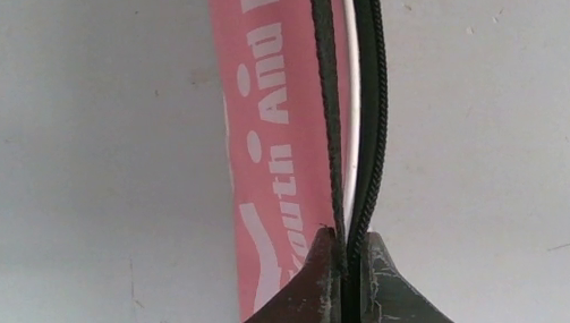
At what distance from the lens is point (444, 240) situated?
0.853 ft

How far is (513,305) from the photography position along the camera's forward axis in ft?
0.849

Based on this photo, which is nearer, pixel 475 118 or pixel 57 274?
pixel 475 118

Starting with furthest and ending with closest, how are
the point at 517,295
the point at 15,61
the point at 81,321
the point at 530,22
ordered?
1. the point at 81,321
2. the point at 15,61
3. the point at 517,295
4. the point at 530,22

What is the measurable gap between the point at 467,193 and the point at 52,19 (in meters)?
0.237

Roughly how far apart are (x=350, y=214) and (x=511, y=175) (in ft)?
0.534

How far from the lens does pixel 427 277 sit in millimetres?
265

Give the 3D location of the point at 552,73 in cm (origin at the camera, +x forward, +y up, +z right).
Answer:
(23.4, 4.6, 13.7)

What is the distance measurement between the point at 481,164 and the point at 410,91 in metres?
0.055

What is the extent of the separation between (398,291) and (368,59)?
0.064m

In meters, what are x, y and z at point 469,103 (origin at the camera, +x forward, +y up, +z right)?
(0.244, 0.030, 0.096)

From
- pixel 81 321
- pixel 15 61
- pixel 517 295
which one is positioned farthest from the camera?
pixel 81 321

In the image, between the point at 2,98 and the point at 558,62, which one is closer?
the point at 558,62

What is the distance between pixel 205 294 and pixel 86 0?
17.0 cm

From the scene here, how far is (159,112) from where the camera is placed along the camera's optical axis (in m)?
0.276

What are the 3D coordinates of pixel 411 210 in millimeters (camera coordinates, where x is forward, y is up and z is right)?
(260, -27, 70)

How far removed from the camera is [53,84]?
28.4 centimetres

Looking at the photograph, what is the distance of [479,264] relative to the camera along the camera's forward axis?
10.17 inches

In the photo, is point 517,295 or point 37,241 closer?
point 517,295

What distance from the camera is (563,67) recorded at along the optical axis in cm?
23.2

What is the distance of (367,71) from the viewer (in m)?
0.128

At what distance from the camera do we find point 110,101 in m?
0.280

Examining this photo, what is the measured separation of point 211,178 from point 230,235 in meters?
0.034
